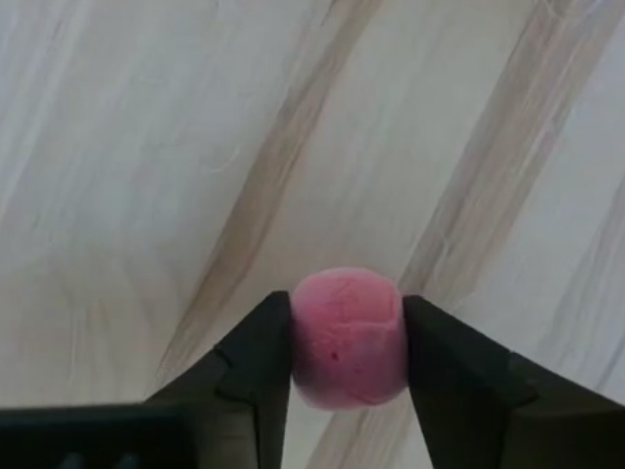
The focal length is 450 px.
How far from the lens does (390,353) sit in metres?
0.092

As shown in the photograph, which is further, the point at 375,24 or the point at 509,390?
the point at 375,24

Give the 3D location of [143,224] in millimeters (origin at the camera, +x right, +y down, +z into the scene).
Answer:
(-41, -2, 107)

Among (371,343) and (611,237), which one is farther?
(611,237)

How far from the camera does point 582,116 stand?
0.121 meters

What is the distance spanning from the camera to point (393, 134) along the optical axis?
4.49 inches

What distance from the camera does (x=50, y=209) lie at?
0.104 metres

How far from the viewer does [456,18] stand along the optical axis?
11.3cm

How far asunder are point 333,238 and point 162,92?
54 millimetres

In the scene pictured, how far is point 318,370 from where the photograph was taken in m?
0.092

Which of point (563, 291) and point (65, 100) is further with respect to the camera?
point (563, 291)

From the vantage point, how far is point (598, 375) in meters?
0.130

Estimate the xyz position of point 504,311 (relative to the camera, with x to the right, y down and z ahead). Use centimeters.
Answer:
(5.3, 2.2, 12.4)

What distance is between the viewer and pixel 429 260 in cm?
11.9

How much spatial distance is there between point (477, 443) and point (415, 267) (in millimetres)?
56

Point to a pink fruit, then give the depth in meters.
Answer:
(347, 335), 0.091 meters

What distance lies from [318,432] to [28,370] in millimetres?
74

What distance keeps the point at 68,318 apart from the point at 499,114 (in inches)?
4.75
